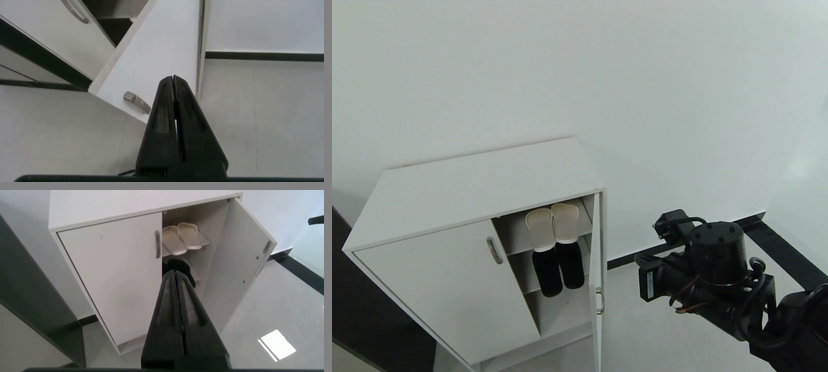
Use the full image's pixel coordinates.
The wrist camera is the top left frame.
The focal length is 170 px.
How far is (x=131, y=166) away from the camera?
925mm

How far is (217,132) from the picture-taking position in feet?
2.851
